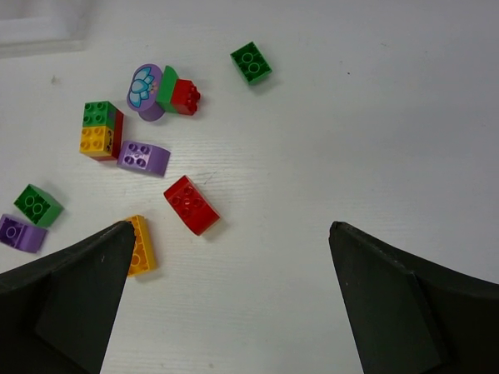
Query: If this shot were printed on clear film and looked at from the back, would the small purple brick located at [18, 234] appear on the left or right of the orange-yellow brick located at [142, 263]?
Result: right
Query: Drawing a vertical divider line midway between the green brick located at [41, 208] and the curved purple brick located at [146, 80], which side of it is the curved purple brick located at [146, 80] on, right or left?
Result: right
Query: In the camera image, which one lacks the other on its left side: the green brick located at [41, 208] or the orange-yellow brick located at [142, 263]?
Result: the green brick
Query: If this photo were printed and then turned round through a full circle, which side would the small purple brick located at [18, 234] be on, right or left?
Result: left
Query: In standard image coordinates, where y grows downward, which of the curved purple brick located at [146, 80] or the small purple brick located at [18, 234] has the smaller y value?
Result: the curved purple brick
